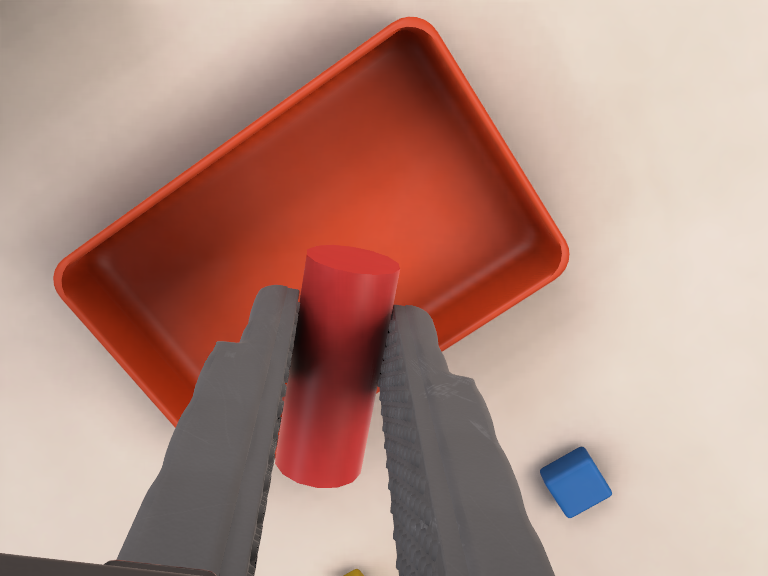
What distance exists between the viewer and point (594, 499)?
0.998 ft

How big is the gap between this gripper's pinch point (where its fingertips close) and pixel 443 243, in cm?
8.3

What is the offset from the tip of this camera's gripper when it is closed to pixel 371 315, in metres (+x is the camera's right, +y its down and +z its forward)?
(0.009, -0.006, -0.015)

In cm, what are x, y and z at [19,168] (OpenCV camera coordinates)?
(-13.1, -4.3, 26.3)

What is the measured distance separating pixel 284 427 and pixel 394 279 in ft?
0.176

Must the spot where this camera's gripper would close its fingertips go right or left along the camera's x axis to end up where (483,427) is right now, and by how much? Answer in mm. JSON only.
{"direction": "right", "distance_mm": 32}

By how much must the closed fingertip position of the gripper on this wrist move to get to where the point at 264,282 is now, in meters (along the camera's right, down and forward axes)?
(-0.033, -0.016, 0.070)

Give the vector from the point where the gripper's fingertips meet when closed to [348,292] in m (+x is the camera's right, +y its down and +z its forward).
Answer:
(0.003, -0.012, -0.019)

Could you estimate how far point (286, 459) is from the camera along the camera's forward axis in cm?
20.7

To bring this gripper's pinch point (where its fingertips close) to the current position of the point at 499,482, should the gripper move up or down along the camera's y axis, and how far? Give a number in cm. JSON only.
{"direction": "down", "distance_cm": 1.9}

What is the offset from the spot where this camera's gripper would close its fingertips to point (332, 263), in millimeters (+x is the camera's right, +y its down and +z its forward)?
(-1, -20, -17)

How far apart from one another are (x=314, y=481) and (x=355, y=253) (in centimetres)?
6.5

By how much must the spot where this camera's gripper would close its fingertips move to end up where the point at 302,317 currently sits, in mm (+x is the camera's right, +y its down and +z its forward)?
(-9, -5, -11)

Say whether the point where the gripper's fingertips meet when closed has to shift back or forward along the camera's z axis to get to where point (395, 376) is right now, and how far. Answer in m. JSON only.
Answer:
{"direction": "back", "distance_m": 0.035}

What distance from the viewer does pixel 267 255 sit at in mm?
274

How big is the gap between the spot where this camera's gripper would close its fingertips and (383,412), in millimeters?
32

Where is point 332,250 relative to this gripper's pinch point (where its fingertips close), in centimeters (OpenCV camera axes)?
(-0.2, -2.4, -0.4)

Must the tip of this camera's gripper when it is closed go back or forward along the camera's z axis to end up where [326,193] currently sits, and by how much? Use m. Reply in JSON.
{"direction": "forward", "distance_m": 0.061}

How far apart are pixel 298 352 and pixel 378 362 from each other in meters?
0.022

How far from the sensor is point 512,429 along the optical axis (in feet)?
1.003
